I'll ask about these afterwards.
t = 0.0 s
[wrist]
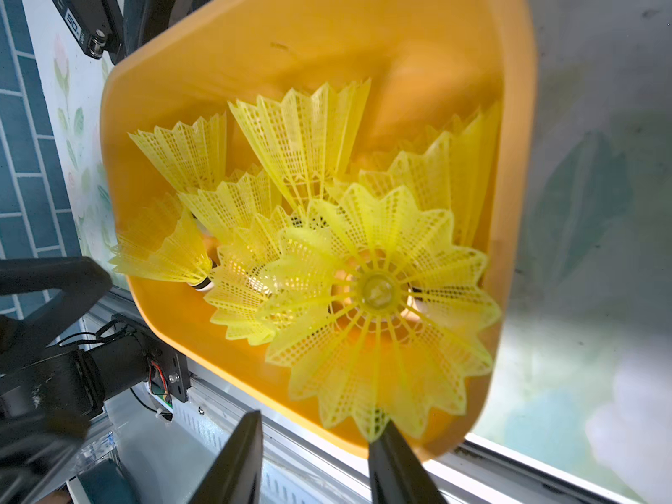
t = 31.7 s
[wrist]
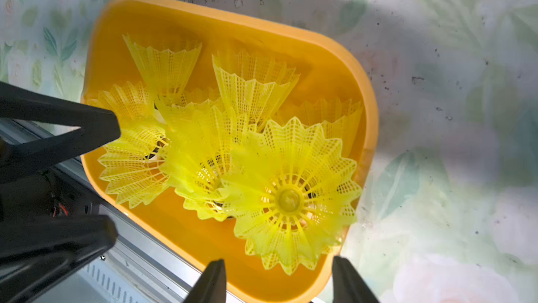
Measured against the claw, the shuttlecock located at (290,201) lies right.
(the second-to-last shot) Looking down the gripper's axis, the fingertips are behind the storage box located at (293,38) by 8.4 cm.
